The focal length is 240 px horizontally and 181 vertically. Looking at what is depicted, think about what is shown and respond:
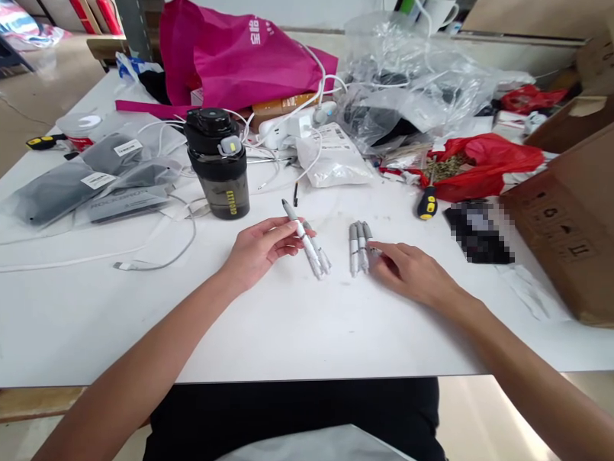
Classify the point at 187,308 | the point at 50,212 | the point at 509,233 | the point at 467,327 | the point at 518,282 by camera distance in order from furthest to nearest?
the point at 509,233, the point at 518,282, the point at 50,212, the point at 467,327, the point at 187,308

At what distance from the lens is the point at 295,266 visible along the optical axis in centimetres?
40.4

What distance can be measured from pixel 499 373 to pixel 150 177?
0.678m

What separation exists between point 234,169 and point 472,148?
574 mm

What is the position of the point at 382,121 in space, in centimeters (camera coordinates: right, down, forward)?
(16.0, -31.1, 58.1)

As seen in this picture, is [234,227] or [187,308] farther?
[234,227]

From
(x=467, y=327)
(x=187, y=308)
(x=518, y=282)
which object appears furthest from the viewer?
(x=518, y=282)

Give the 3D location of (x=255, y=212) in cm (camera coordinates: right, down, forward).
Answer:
(-10.6, -4.7, 48.0)

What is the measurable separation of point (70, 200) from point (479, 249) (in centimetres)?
78.2

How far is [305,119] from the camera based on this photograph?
56.0 cm

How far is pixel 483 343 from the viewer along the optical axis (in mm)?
330

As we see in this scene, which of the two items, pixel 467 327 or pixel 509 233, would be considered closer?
pixel 467 327

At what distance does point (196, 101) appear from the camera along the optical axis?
1.920 feet

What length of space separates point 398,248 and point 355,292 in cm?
11.8

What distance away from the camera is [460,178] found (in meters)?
0.534

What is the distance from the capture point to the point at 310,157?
54.7 centimetres

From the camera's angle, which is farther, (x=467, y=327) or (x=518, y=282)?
(x=518, y=282)

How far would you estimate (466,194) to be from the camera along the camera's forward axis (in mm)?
568

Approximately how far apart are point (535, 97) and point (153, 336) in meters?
1.307

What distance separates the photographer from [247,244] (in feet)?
1.018

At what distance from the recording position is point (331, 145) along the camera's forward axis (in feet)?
1.853

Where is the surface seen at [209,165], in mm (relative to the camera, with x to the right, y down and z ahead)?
(-141, -122, 341)

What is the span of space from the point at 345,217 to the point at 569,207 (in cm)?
37.7
